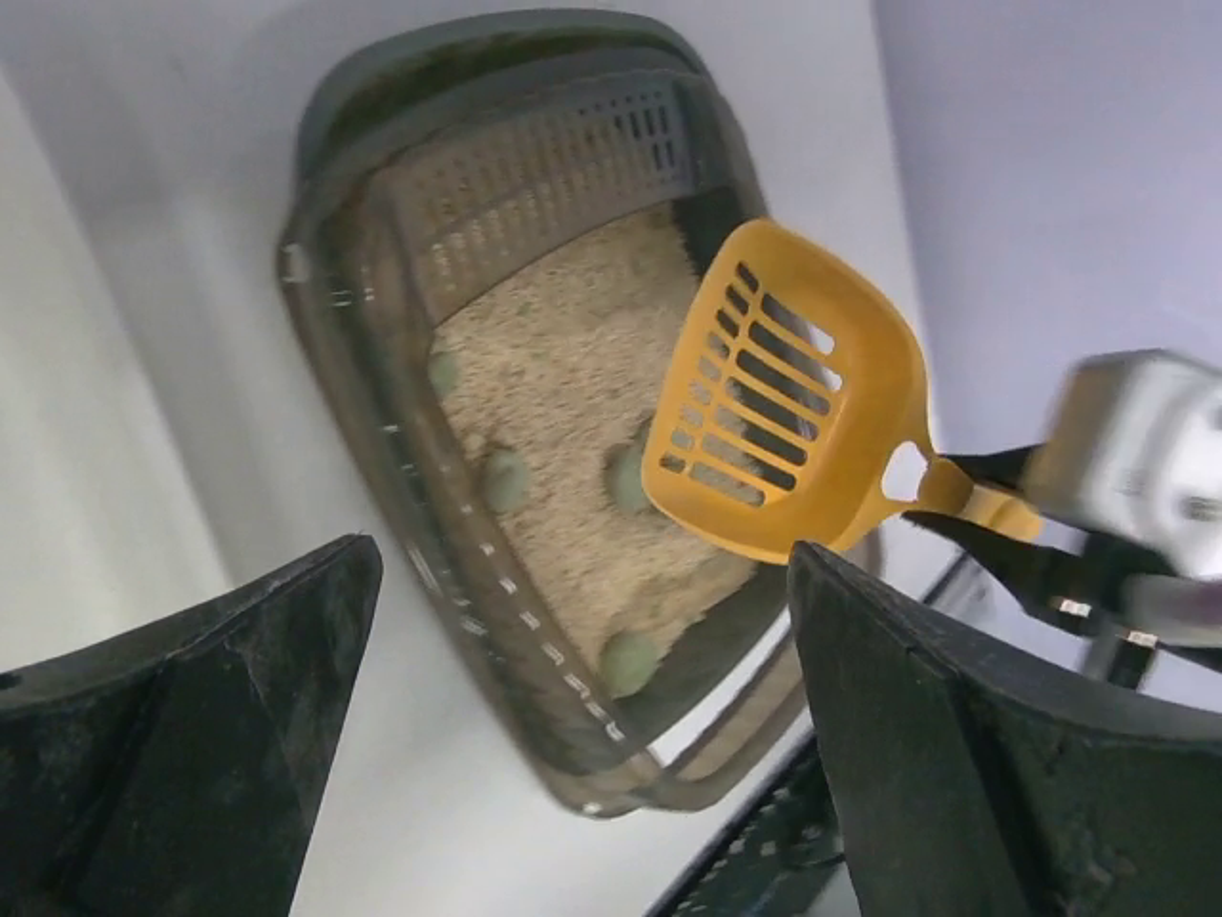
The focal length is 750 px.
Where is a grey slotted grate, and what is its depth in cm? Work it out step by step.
Location: (537, 172)
Endpoints: (509, 108), (574, 235)
Span in the image = sqrt((574 - 509)^2 + (235 - 108)^2) = 143 px
Real span: about 5.8 cm
Distance = focal length * real span / span in the image = 750 * 5.8 / 143 = 30.4 cm
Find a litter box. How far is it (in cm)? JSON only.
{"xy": [482, 142], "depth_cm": 28.9}
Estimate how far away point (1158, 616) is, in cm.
16.5
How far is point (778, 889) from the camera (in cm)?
58.8
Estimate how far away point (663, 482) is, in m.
0.265
